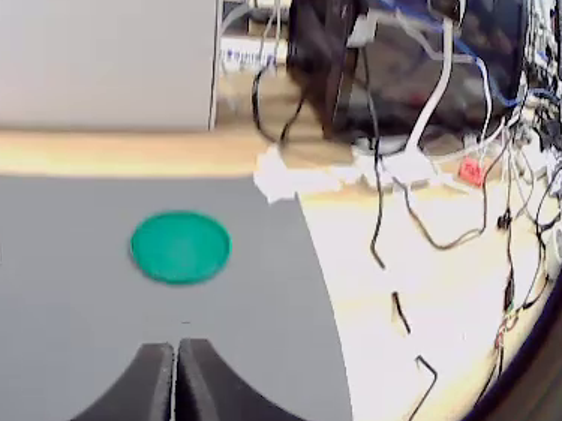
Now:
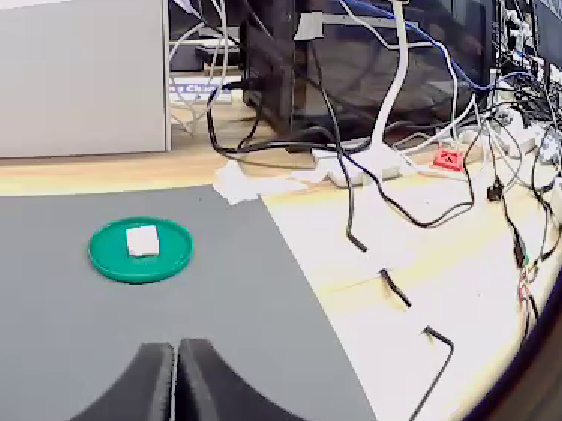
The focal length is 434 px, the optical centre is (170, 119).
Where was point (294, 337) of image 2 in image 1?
[309, 352]
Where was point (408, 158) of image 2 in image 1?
[437, 164]
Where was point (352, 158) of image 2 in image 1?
[387, 163]
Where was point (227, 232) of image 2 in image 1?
[262, 234]
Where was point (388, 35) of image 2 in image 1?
[435, 42]
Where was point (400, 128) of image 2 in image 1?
[435, 132]
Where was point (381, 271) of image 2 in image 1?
[393, 294]
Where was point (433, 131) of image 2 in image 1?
[463, 138]
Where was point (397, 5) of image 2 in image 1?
[448, 23]
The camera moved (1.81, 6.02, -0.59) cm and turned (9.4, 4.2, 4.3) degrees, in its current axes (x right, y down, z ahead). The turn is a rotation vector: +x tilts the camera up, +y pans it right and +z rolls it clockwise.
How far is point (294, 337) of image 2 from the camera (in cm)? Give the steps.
Match in image 1: (309, 352)
Lens distortion: too large to triangulate
Depth by eye ~ 23.0 cm
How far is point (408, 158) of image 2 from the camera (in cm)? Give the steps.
Match in image 1: (437, 164)
Lens distortion: too large to triangulate
Depth by eye ~ 46.5 cm
